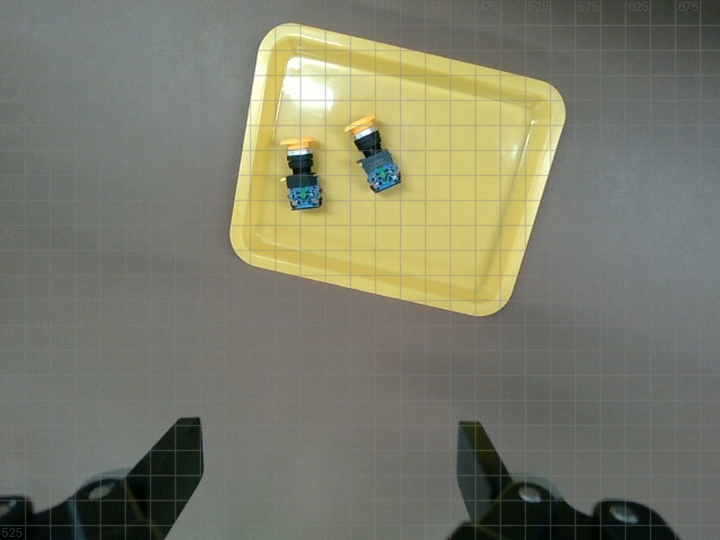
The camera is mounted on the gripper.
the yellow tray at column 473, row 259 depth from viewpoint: 0.52 meters
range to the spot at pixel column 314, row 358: 0.56 meters
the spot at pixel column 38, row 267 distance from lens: 0.55 meters
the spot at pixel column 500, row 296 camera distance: 0.51 meters
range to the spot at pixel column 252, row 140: 0.48 meters
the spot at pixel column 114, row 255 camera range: 0.54 meters
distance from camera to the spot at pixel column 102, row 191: 0.52 meters
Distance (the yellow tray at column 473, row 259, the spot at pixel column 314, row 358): 0.23 meters
